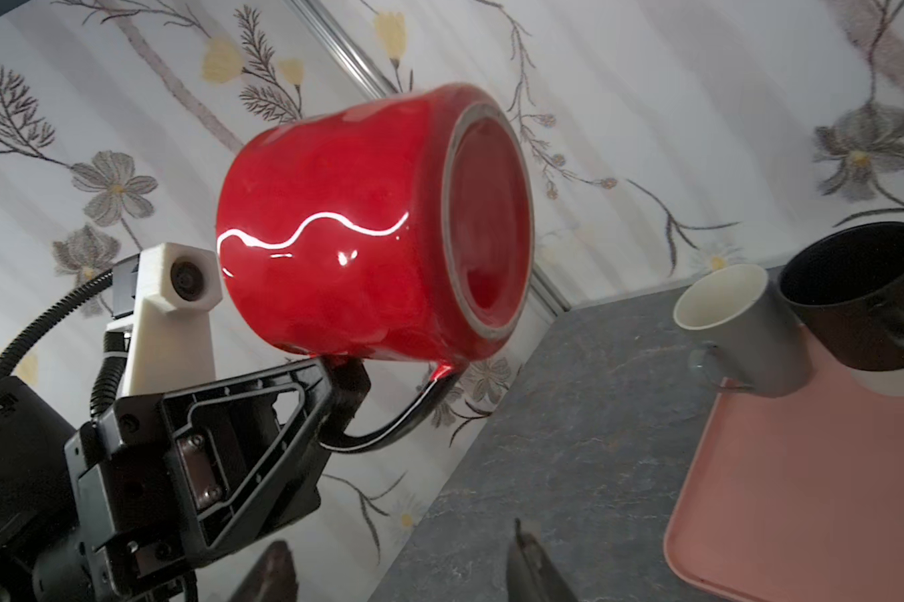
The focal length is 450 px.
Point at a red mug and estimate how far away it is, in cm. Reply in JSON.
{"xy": [374, 218], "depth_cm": 11.8}
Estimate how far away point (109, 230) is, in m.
0.663
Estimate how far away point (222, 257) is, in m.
0.151
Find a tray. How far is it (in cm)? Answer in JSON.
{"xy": [846, 518], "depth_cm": 31.9}
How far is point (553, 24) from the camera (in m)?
0.591
